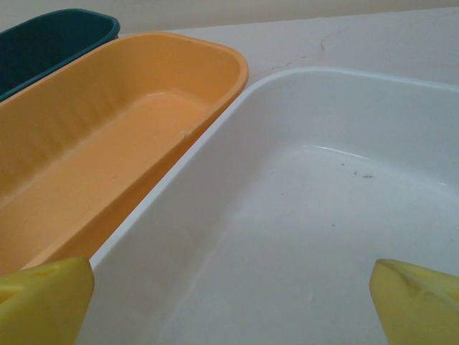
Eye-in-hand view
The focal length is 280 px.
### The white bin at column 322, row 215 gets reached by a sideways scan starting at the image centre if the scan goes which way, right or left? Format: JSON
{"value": "right"}

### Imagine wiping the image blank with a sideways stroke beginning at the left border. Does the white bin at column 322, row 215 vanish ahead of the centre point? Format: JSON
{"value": "no"}

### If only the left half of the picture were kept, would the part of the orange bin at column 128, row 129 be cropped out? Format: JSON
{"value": "no"}

